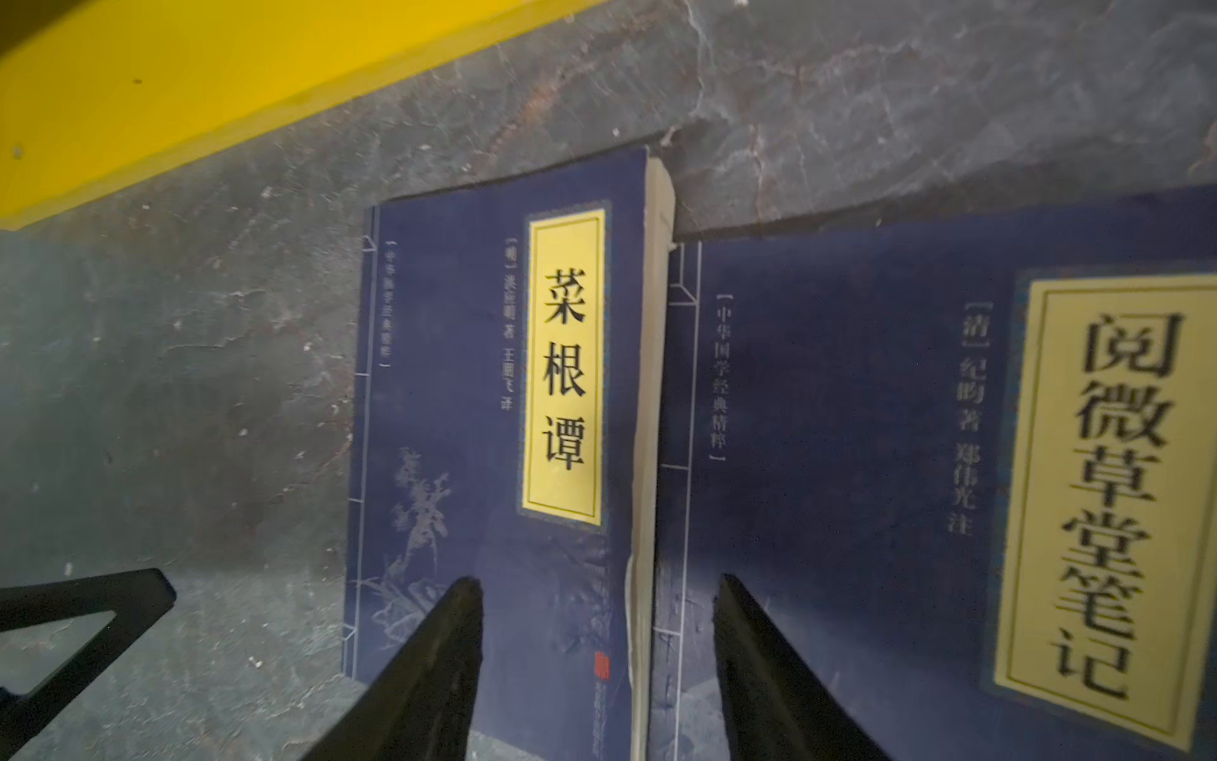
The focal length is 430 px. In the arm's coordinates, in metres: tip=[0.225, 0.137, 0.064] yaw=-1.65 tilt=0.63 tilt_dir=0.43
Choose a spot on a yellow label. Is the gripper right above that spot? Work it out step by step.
Yellow label: pixel (564, 405)
Going straight down, the gripper lands at: (634, 551)
Error right in the image ~ -0.023 m
Error up in the image ~ 0.041 m
Image right, in the arm's axes = (cos(yaw), sin(yaw)) = (cos(-1.65), sin(-1.65)) = (-0.079, -0.997)
Image up, in the arm's axes = (-sin(yaw), cos(yaw)) = (0.997, -0.079)
Move = error right * image right + error up * image up = -0.023 * (-0.079, -0.997) + 0.041 * (0.997, -0.079) = (0.043, 0.020) m
Target = tip + move = (0.225, 0.137) + (0.043, 0.020) = (0.268, 0.157) m
Length of the move = sqrt(0.043**2 + 0.020**2) = 0.047 m
Lined up (within 0.02 m)? 0.047 >= 0.02, so no
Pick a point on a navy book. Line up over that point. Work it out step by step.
Navy book: pixel (504, 437)
Going straight down, the gripper lands at: (634, 551)
Error right in the image ~ -0.048 m
Error up in the image ~ 0.031 m
Image right, in the arm's axes = (cos(yaw), sin(yaw)) = (cos(-1.65), sin(-1.65)) = (-0.079, -0.997)
Image up, in the arm's axes = (-sin(yaw), cos(yaw)) = (0.997, -0.079)
Move = error right * image right + error up * image up = -0.048 * (-0.079, -0.997) + 0.031 * (0.997, -0.079) = (0.035, 0.045) m
Target = tip + move = (0.225, 0.137) + (0.035, 0.045) = (0.260, 0.182) m
Length of the move = sqrt(0.035**2 + 0.045**2) = 0.057 m
Lined up to begin with (within 0.02 m)? 0.057 >= 0.02, so no
